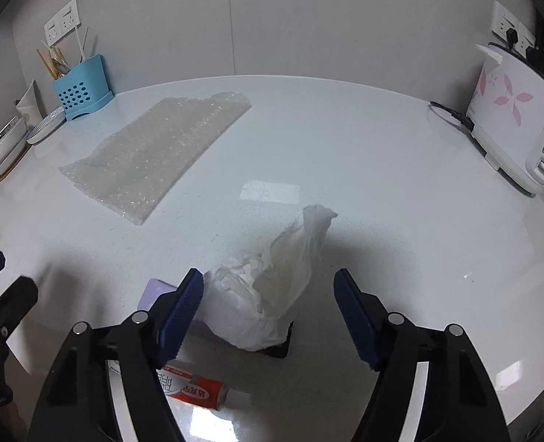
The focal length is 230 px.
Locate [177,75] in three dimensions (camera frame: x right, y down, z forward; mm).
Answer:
(-199, -304, 373)

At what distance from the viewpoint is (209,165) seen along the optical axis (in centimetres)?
21.2

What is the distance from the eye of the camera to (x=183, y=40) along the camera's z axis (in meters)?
0.307

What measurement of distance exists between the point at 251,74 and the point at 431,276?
431 millimetres

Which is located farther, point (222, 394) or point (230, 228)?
point (230, 228)

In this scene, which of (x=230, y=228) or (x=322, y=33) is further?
(x=322, y=33)

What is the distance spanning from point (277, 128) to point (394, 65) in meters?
0.292

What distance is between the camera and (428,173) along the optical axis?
208mm

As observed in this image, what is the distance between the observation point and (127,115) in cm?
31.1

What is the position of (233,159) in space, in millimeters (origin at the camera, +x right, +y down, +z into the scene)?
(-39, -61, 217)

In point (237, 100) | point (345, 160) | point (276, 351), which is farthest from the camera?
point (237, 100)

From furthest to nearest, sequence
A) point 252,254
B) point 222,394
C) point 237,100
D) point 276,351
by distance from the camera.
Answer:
point 237,100 > point 252,254 > point 276,351 > point 222,394

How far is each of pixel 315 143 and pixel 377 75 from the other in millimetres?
263

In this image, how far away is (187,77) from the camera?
0.377 metres

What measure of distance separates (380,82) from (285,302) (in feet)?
1.420

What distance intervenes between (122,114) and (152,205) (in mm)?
278

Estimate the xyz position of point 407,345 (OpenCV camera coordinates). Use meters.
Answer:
(0.043, 0.040, 0.054)

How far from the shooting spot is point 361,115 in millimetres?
274

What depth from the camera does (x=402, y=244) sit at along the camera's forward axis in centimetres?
15.8

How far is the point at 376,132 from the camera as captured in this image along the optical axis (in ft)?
0.820

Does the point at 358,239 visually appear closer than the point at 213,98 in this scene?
Yes

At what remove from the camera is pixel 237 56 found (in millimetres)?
338

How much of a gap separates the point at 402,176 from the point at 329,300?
0.153 m
